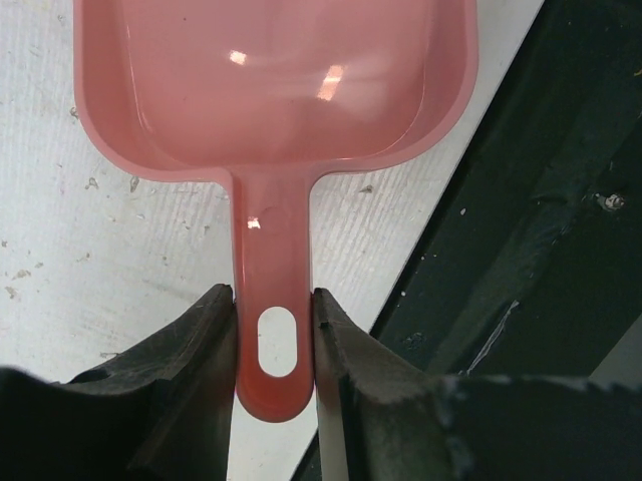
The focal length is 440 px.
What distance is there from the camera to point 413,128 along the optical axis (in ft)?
0.530

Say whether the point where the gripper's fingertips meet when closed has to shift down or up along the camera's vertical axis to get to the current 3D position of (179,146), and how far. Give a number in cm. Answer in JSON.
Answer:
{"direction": "up", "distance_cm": 5.6}

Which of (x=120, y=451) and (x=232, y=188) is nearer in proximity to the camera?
(x=120, y=451)

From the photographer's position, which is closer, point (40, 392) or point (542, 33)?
point (40, 392)

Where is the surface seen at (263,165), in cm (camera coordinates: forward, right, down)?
(14.1, -1.9, -2.4)

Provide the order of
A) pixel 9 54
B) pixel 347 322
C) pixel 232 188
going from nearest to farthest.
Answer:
pixel 347 322 < pixel 232 188 < pixel 9 54

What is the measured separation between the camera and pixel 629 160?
22.7cm

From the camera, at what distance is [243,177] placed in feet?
0.456

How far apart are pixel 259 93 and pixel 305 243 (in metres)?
0.073

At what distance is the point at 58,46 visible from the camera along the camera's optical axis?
0.201 m

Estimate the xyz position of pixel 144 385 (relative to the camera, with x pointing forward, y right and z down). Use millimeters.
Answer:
(61, -26, 21)

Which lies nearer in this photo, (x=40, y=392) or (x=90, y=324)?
(x=40, y=392)

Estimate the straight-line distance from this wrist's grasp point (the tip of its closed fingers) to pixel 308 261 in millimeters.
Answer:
19

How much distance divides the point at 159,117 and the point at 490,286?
0.645 ft

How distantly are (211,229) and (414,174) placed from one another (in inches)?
4.47

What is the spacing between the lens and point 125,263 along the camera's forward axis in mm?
246

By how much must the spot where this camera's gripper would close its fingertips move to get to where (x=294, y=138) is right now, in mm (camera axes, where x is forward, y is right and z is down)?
(23, 6, -59)

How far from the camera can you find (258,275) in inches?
5.47

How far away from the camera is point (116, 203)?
232 millimetres

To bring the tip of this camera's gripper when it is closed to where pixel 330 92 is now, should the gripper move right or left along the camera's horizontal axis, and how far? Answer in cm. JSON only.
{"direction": "right", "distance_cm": 2.0}

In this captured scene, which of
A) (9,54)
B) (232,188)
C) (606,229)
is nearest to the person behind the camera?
(232,188)

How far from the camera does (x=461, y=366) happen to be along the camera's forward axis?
276mm

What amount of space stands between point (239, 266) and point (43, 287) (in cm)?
18.3

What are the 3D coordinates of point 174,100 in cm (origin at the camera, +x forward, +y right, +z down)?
(17.7, -6.1, -5.8)

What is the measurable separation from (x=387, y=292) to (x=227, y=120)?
0.137 meters

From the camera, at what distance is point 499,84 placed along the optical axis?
0.701ft

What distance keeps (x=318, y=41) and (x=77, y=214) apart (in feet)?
0.530
